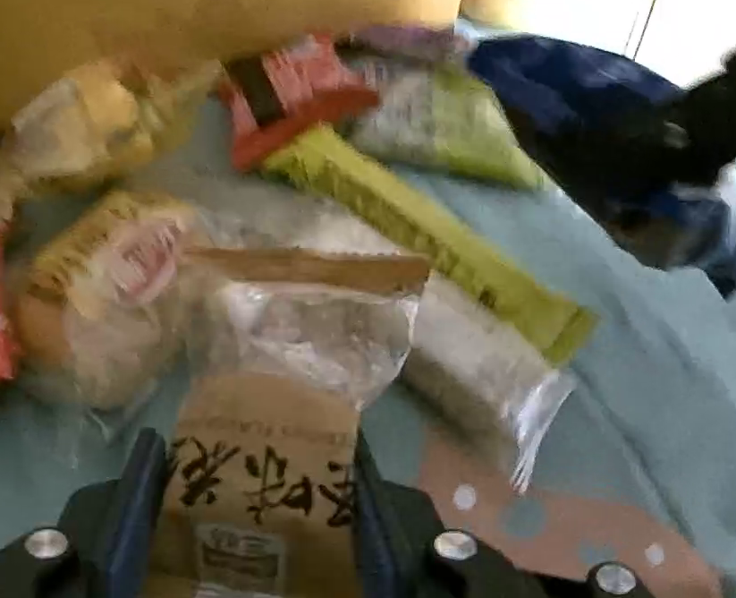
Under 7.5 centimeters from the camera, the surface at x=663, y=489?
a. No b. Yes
a

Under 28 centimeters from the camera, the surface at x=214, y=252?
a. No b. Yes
b

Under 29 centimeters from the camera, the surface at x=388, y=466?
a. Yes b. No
a

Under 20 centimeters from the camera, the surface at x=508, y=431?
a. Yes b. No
a

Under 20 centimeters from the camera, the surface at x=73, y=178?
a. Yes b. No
a

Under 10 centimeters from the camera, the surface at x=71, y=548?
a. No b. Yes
b

